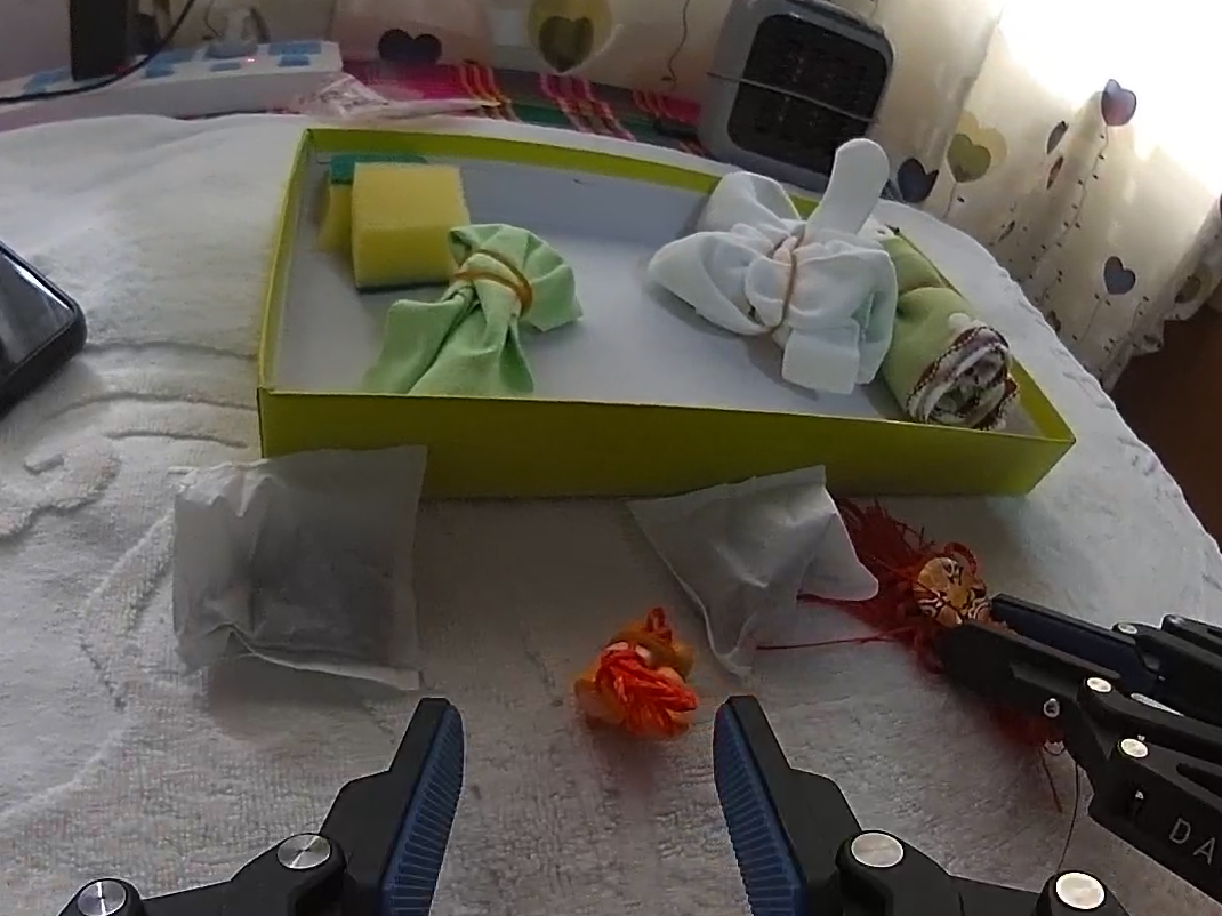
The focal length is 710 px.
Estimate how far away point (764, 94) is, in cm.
36.6
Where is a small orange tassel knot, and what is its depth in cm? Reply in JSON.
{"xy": [636, 679], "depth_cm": 13.3}
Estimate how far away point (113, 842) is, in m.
0.102
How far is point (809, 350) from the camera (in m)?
0.214
